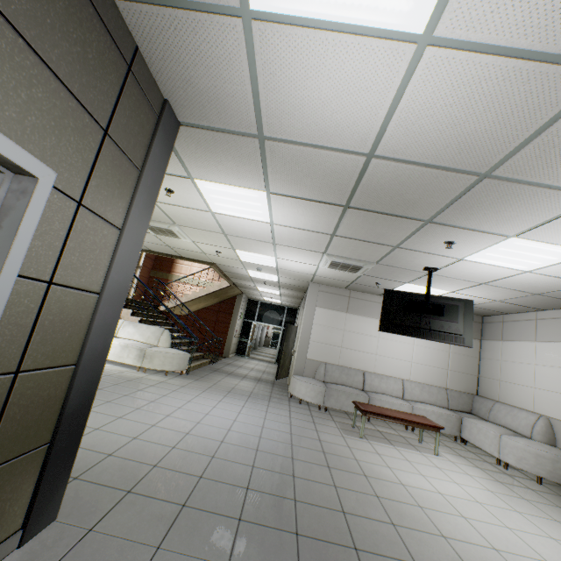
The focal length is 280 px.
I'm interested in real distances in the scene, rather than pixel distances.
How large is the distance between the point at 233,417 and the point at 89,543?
3265 mm

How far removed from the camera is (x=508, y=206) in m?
2.80

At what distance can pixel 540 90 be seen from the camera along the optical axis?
166cm

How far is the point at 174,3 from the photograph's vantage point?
1.61 meters

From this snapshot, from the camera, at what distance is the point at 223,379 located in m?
8.17

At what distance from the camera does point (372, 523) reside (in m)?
2.74

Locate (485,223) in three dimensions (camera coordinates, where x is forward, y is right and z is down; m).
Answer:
(3.19, 2.33, -0.65)

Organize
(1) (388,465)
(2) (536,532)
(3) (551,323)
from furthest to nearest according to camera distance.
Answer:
(3) (551,323) → (1) (388,465) → (2) (536,532)

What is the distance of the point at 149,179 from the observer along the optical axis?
2303 mm

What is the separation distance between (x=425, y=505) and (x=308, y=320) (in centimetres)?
513

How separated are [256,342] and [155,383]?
670 inches

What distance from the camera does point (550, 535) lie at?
10.7 ft

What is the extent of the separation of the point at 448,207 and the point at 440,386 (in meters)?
6.54

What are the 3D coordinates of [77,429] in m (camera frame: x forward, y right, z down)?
(2.04, -1.48, 1.08)

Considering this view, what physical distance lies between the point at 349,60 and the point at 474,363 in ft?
28.7

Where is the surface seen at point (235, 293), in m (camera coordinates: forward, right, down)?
(13.69, -2.20, 0.62)

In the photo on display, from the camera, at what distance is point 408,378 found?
308 inches

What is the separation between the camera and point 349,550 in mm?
2318

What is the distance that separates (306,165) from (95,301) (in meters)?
2.21

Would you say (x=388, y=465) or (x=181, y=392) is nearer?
(x=388, y=465)

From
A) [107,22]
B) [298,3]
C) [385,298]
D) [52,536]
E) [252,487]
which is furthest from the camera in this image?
[385,298]

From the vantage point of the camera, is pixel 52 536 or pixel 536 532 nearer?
pixel 52 536

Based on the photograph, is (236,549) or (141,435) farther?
(141,435)
